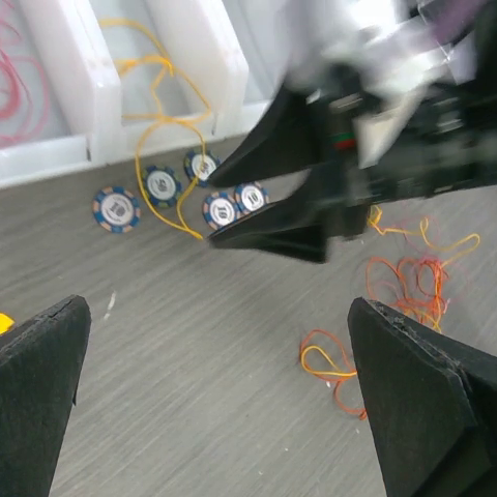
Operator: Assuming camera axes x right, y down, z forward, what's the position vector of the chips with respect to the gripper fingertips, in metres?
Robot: [-0.096, -0.054, 0.233]
